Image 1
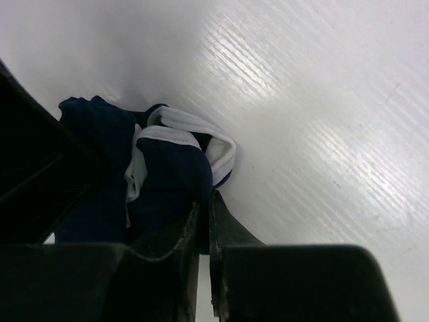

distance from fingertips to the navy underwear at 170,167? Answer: About 2.8 cm.
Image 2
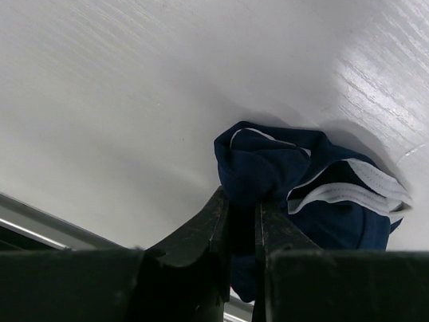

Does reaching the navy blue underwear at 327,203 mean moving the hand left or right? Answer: The navy blue underwear at 327,203? right.
